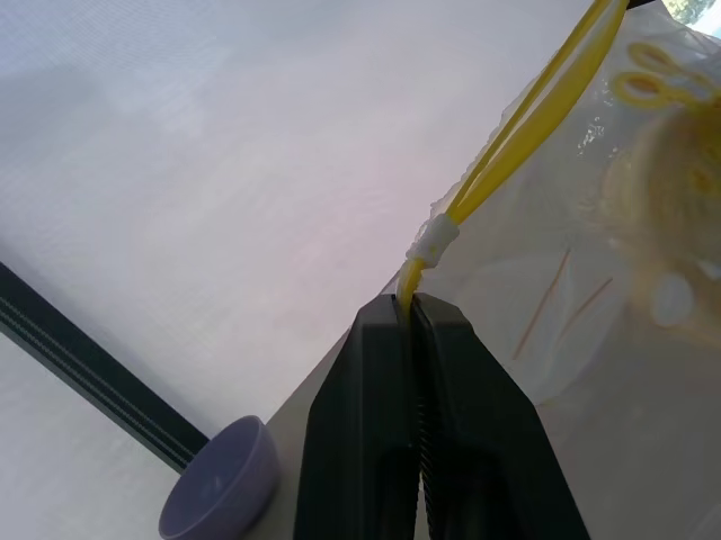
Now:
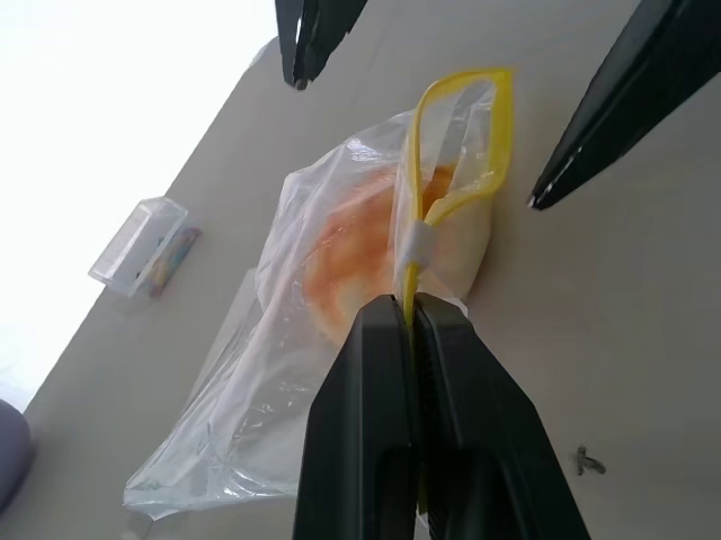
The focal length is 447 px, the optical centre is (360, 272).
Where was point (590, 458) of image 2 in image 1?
out of view
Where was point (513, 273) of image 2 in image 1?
out of view
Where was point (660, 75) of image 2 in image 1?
moved
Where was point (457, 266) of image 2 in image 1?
out of view
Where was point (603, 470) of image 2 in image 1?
out of view
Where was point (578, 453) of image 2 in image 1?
out of view
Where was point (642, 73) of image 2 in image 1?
moved
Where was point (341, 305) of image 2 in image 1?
out of view
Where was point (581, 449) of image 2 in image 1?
out of view
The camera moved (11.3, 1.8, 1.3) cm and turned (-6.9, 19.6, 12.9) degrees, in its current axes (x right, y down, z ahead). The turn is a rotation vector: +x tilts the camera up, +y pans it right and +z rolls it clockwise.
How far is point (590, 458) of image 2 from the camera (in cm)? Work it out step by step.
In image 1: out of view, so can't triangulate
Estimated depth ≈ 13.4 cm
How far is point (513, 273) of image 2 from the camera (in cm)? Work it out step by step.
In image 1: out of view, so can't triangulate
Estimated depth ≈ 18.1 cm
